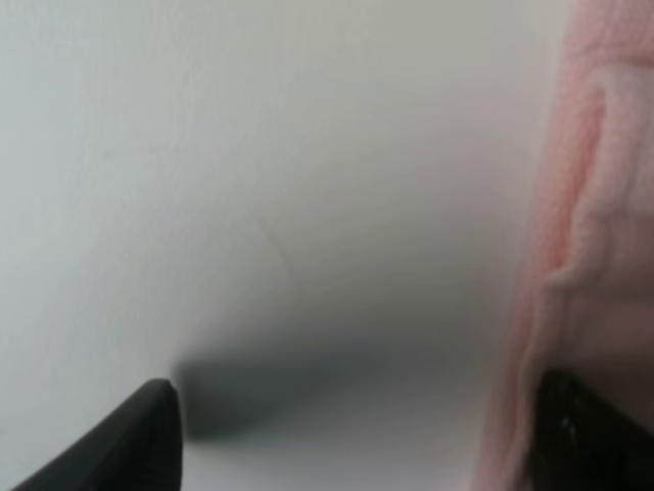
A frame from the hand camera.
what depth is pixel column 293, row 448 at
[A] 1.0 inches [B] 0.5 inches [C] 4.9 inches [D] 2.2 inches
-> [C]
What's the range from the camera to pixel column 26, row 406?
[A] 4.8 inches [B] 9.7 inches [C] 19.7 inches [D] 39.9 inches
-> [A]
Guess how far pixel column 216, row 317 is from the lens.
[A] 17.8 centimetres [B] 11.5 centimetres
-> [B]
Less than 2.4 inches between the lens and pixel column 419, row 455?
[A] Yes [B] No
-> [B]
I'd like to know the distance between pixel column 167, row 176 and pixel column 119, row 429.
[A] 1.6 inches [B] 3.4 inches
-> [A]
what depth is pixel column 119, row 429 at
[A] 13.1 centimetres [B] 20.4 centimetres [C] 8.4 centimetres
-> [C]
